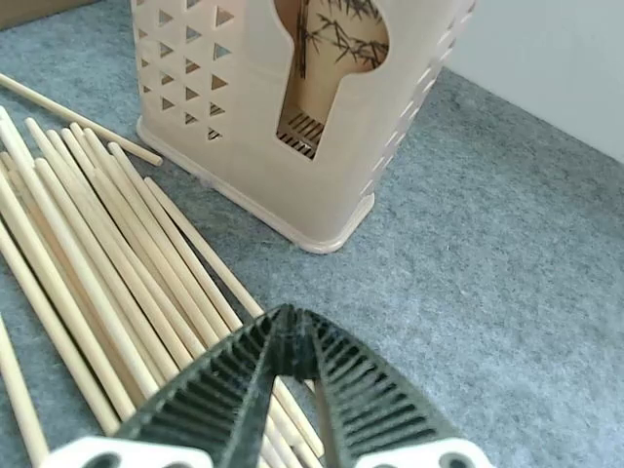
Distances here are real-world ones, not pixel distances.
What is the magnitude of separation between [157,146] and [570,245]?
0.280 metres

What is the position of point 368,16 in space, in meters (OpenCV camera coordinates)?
(0.015, -0.074, 0.150)

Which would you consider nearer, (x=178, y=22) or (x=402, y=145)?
(x=178, y=22)

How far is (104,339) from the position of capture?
178 mm

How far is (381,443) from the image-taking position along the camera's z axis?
0.077 metres

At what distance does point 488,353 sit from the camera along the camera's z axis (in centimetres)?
23.2

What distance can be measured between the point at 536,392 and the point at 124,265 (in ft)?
0.690

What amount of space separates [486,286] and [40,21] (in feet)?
1.123

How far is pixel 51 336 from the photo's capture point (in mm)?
175

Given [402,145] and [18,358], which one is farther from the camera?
[402,145]

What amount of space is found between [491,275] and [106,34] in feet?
1.009

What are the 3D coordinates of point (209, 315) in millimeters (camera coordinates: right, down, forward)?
(-51, 36, 196)

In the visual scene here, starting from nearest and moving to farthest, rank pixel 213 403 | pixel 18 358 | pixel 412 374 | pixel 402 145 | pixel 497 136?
1. pixel 213 403
2. pixel 18 358
3. pixel 412 374
4. pixel 402 145
5. pixel 497 136

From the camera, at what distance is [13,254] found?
18.9 centimetres

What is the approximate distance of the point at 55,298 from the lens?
0.598 ft

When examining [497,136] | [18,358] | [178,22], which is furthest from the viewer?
[497,136]

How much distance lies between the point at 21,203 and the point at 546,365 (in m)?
0.276

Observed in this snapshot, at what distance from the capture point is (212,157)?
0.238 metres

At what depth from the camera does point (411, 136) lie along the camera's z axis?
13.29 inches

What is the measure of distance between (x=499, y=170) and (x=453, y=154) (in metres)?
0.038

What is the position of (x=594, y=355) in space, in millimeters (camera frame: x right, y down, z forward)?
(155, 69, 252)

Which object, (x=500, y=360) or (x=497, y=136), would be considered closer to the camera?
(x=500, y=360)

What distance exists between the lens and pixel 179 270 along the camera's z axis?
0.206m
